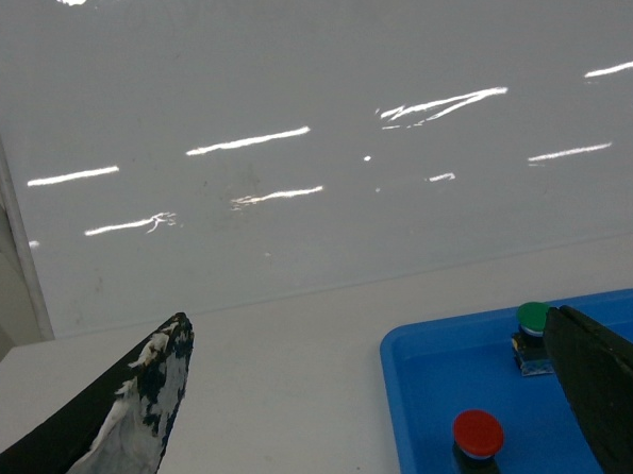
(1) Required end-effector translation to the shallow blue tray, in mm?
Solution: 119 mm to the right, 310 mm down, 253 mm forward
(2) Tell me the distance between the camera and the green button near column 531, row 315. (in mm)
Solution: 424 mm
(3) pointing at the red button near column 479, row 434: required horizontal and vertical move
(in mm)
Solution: 105 mm to the right, 240 mm down
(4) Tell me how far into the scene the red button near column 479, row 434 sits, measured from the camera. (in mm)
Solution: 331 mm
